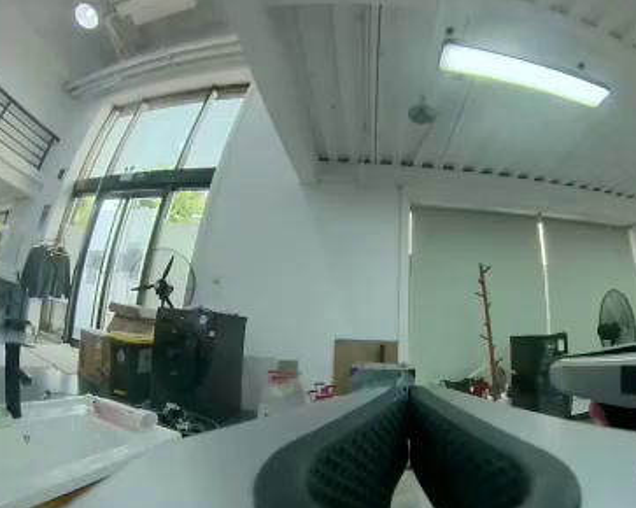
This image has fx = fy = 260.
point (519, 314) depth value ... 8 ft.
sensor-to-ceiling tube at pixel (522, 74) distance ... 4 ft.
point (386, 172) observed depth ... 10 ft.
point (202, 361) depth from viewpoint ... 7 ft.
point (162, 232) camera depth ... 13 ft.
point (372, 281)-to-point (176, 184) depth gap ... 4 ft.
